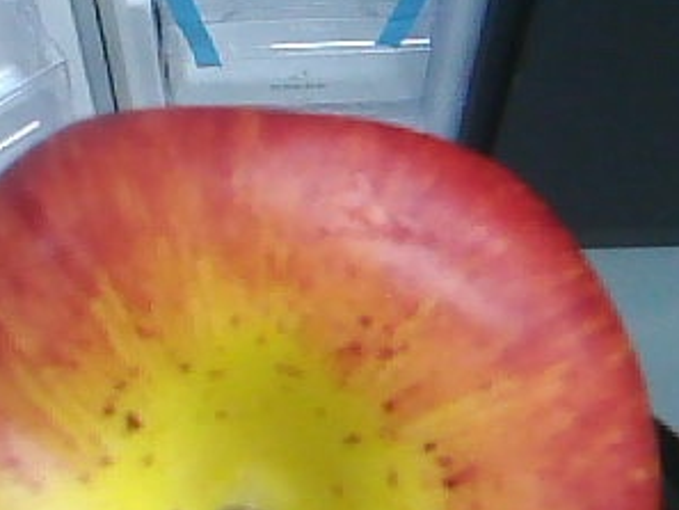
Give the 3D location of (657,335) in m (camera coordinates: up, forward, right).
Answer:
(-0.088, 1.309, 0.353)

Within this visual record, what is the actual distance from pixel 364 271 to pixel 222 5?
106.2 cm

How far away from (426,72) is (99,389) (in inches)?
46.22

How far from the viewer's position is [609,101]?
1112mm

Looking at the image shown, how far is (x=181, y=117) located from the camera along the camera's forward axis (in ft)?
0.320

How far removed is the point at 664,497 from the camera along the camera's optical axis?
0.093m

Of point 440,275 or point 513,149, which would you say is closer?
point 440,275

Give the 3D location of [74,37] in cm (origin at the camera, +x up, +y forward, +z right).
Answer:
(18.2, 92.1, -22.2)

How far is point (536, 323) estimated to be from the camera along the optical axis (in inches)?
3.59

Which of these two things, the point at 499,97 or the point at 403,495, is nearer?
the point at 403,495

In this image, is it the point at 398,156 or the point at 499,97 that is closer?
the point at 398,156

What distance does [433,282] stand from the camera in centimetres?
9.0

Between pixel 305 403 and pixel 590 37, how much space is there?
99.1 cm

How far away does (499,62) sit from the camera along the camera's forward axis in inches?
43.21

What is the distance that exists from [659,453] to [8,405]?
0.053m

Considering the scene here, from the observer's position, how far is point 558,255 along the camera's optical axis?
96 millimetres

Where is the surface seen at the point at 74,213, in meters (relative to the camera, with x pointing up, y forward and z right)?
(0.003, 0.090, -0.022)

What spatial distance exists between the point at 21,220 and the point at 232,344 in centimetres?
2.0

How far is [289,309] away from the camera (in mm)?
89

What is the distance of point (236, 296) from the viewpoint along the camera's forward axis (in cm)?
8.9

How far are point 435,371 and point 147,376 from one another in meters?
0.022
